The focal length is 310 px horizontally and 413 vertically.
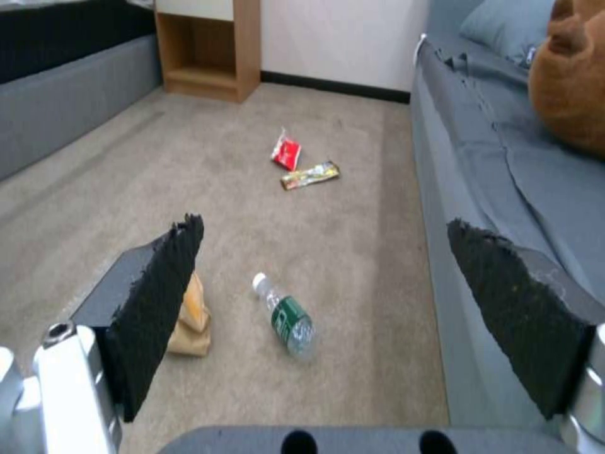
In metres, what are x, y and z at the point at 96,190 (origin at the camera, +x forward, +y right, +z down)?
(0.923, -0.626, -0.084)

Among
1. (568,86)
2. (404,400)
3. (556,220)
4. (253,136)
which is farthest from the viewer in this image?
(253,136)

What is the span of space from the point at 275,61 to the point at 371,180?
36.45 inches

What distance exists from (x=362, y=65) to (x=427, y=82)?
0.759m

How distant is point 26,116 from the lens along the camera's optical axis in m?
0.954

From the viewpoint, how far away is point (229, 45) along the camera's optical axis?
168.0 cm

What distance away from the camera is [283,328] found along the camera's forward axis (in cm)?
58.3

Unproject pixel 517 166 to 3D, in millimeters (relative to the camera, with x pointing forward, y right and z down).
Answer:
(443, 308, -67)

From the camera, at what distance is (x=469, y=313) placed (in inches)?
15.71

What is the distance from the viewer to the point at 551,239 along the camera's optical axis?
0.322 metres

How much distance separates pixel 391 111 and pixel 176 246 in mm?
1602

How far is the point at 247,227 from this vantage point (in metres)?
0.860

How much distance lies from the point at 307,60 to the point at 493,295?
1.717 metres

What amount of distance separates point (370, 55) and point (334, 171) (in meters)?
0.770

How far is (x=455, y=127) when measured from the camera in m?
0.567

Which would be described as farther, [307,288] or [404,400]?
[307,288]

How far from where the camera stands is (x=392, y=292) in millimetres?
738

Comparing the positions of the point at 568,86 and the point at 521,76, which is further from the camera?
the point at 521,76

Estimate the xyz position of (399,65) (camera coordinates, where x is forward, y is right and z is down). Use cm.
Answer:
(158.6, 49.4, -62.9)

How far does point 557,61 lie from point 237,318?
0.641 meters

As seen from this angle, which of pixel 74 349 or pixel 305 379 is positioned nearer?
pixel 74 349

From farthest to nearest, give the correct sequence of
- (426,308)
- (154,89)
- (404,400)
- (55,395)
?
1. (154,89)
2. (426,308)
3. (404,400)
4. (55,395)

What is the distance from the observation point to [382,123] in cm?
145.1
